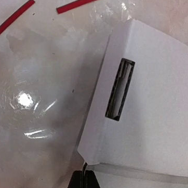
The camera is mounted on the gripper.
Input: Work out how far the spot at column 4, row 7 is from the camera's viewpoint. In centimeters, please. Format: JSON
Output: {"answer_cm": 10.5}
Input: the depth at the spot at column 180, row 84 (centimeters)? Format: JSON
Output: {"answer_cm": 9.4}
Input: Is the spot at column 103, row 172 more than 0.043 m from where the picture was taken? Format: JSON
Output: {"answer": true}
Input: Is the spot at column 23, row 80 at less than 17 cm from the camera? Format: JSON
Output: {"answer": true}
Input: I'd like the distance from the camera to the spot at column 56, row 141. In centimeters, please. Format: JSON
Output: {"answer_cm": 11.1}
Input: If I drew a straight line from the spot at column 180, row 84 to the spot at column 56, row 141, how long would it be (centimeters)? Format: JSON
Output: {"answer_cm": 8.1}
